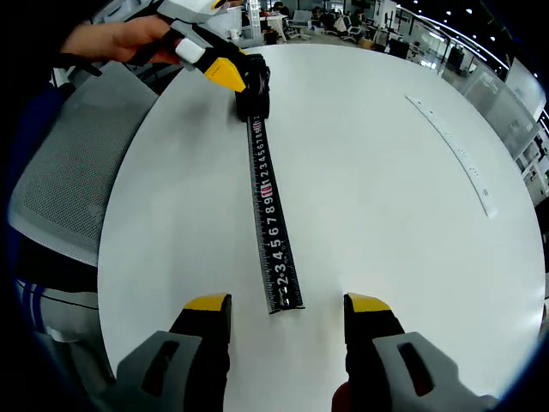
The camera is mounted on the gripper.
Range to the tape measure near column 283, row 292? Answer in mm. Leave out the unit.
121
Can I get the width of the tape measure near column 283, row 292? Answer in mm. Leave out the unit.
25
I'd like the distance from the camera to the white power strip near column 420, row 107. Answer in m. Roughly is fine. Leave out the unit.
0.26
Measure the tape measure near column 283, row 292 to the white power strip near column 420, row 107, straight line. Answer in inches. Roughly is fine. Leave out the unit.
17
